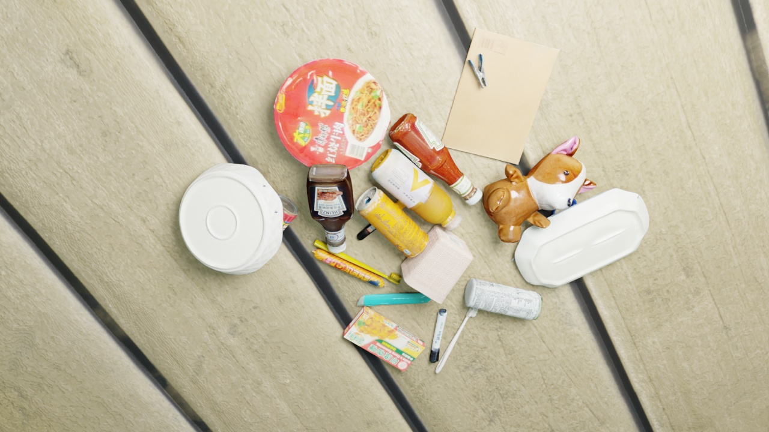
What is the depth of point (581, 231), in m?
1.040
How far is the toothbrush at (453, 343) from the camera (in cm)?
116.2
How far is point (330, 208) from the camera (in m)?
0.970
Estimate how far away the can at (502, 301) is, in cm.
109.9
